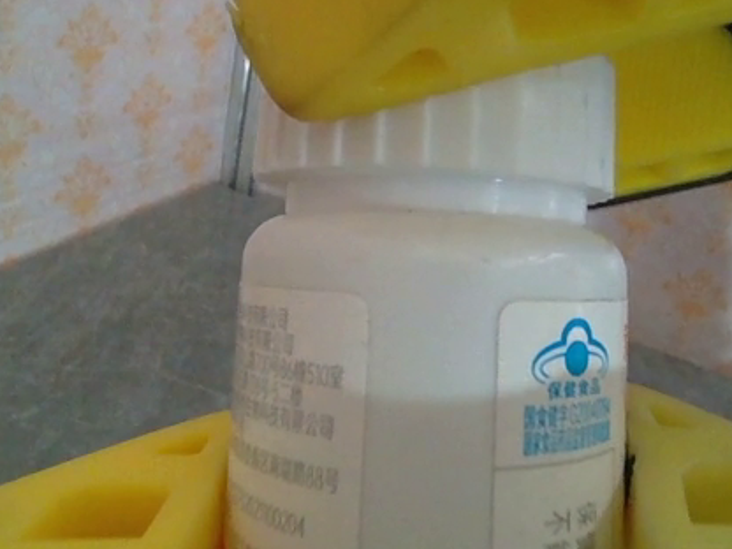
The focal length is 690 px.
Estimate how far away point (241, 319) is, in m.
0.072
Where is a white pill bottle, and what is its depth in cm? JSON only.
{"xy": [426, 384], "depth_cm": 6.0}
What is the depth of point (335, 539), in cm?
6.0
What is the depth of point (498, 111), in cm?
6.5
